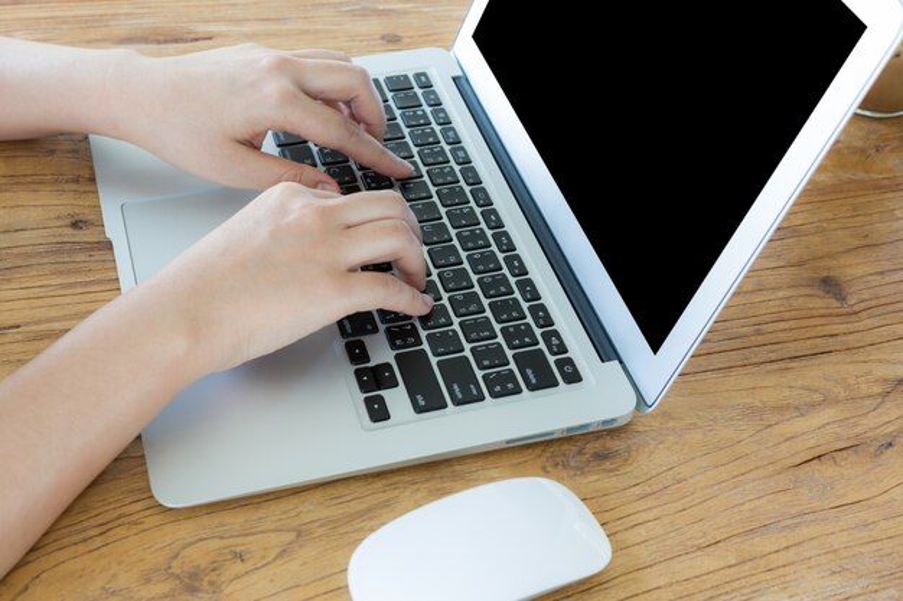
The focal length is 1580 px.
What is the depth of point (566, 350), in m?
0.804
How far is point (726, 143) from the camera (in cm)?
75.0
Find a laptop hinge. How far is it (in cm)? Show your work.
Pixel: (538, 228)
Opposite edges: (457, 78), (628, 375)
Span in the image = sqrt((628 - 457)^2 + (375 - 78)^2) = 343 px
Real span ≈ 18.6 cm
Distance = focal length * real span / span in the image = 1580 * 18.6 / 343 = 85.7 cm
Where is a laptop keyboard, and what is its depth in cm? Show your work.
Pixel: (460, 274)
Opposite edges: (382, 78), (486, 401)
Span in the image = sqrt((486 - 382)^2 + (401 - 78)^2) = 339 px
Real span ≈ 17.8 cm
Distance = focal length * real span / span in the image = 1580 * 17.8 / 339 = 83.0 cm
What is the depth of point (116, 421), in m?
0.721
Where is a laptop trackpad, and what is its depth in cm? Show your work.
Pixel: (175, 225)
Opposite edges: (129, 248), (250, 190)
Span in the image = sqrt((250 - 129)^2 + (248 - 190)^2) = 134 px
Real span ≈ 7.2 cm
Distance = focal length * real span / span in the image = 1580 * 7.2 / 134 = 84.9 cm
